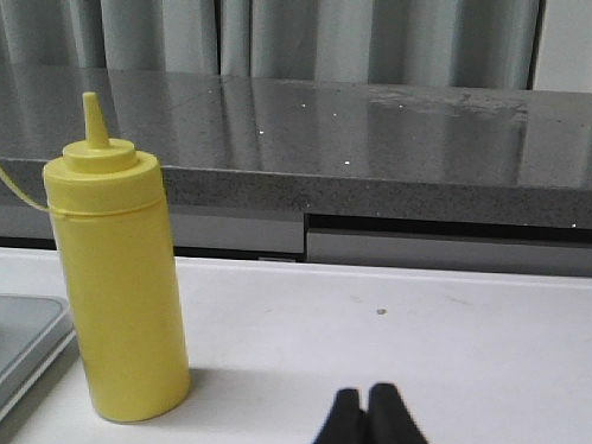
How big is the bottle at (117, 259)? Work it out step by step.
Actual size ≈ 19.3 cm
Edge pixels: (86, 92), (148, 417)
Size in pixels = √((148 - 86)² + (417 - 92)²) = 331 px
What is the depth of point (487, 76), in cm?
111.8
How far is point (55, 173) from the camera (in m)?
0.306
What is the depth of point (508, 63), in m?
1.088
